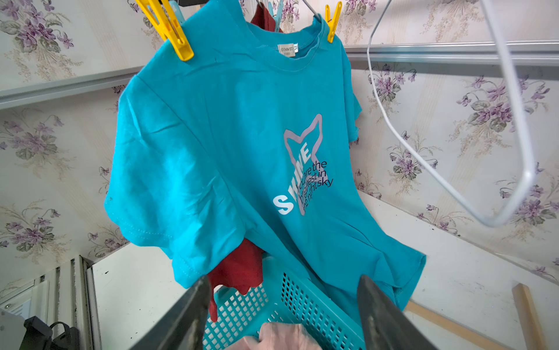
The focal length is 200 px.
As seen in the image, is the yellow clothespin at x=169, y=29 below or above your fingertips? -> above
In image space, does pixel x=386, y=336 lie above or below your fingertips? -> below
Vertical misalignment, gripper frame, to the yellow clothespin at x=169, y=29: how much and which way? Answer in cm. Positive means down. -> -11.4
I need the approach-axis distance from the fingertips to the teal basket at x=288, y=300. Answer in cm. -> 17.2
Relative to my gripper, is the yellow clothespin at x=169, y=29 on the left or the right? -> left
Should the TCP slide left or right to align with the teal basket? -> right
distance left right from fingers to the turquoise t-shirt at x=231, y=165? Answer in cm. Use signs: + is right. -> -6.1
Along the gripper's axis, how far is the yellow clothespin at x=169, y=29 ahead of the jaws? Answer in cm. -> 12.3
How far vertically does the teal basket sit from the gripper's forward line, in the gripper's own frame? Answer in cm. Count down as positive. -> 28.3
